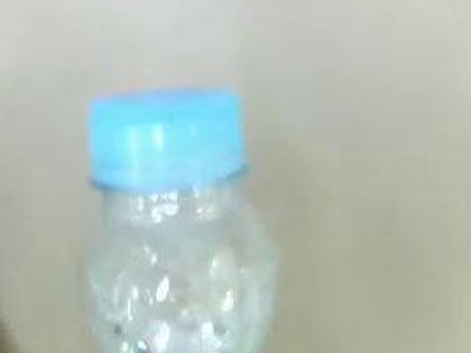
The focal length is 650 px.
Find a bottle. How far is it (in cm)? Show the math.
Pixel: (180, 269)
Edges: (101, 350), (257, 350)
Apparent span = 257 - 101 = 156 px
Physical span: about 3.0 cm
Depth = focal length * physical span / apparent span = 650 * 3.0 / 156 = 12.5 cm
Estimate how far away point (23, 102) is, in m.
0.262
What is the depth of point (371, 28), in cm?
24.0
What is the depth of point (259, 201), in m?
0.264
